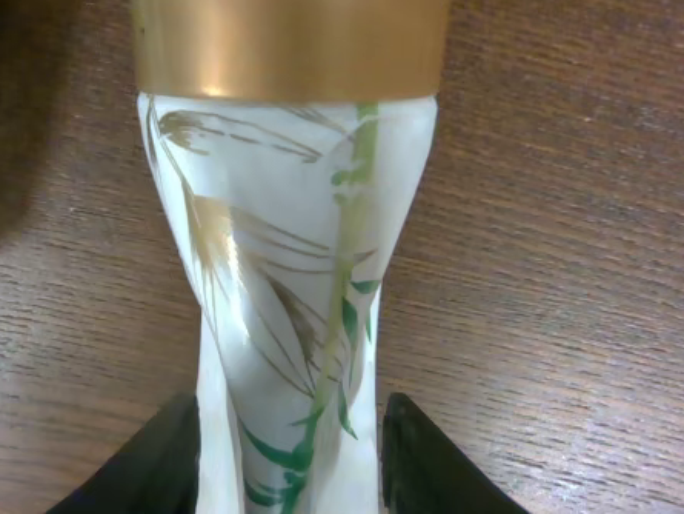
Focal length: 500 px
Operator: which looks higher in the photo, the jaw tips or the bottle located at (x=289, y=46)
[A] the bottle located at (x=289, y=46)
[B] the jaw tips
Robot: A
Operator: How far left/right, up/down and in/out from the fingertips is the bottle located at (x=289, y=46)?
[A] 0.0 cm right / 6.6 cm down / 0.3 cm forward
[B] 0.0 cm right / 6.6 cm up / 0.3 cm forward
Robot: B
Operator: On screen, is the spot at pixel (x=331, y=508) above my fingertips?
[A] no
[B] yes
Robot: A
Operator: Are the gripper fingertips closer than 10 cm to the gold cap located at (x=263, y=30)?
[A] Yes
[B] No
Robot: A
